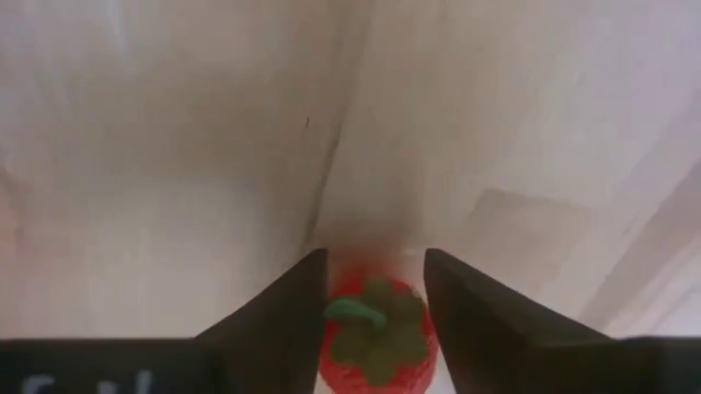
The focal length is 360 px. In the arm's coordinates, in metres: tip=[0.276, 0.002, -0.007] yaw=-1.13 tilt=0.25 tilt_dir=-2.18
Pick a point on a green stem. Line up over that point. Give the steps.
Green stem: pixel (344, 308)
Going straight down, the gripper lands at: (382, 259)
Offset right in the image: about -0.013 m
Offset up in the image: about -0.002 m
Image right, in the arm's axes = (cos(yaw), sin(yaw)) = (cos(-1.13), sin(-1.13)) = (0.427, -0.904)
Image up, in the arm's axes = (-sin(yaw), cos(yaw)) = (0.904, 0.427)
Move = offset right * image right + offset up * image up = -0.013 * (0.427, -0.904) + (-0.002) * (0.904, 0.427) = (-0.007, 0.011) m
Target = tip + move = (0.276, 0.002) + (-0.007, 0.011) = (0.269, 0.013) m
Length of the move = sqrt((-0.007)^2 + 0.011^2) = 0.013 m
Already lined up (within 0.02 m)? 0.013 < 0.02, so yes
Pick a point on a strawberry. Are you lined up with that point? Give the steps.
Strawberry: pixel (380, 340)
Going straight down, the gripper lands at: (382, 259)
Offset right in the image: about -0.004 m
Offset up in the image: about -0.007 m
Image right, in the arm's axes = (cos(yaw), sin(yaw)) = (cos(-1.13), sin(-1.13)) = (0.427, -0.904)
Image up, in the arm's axes = (-sin(yaw), cos(yaw)) = (0.904, 0.427)
Move = offset right * image right + offset up * image up = -0.004 * (0.427, -0.904) + (-0.007) * (0.904, 0.427) = (-0.008, 0.001) m
Target = tip + move = (0.276, 0.002) + (-0.008, 0.001) = (0.268, 0.003) m
Length of the move = sqrt((-0.008)^2 + 0.001^2) = 0.008 m
Lined up (within 0.02 m)? 0.008 < 0.02, so yes
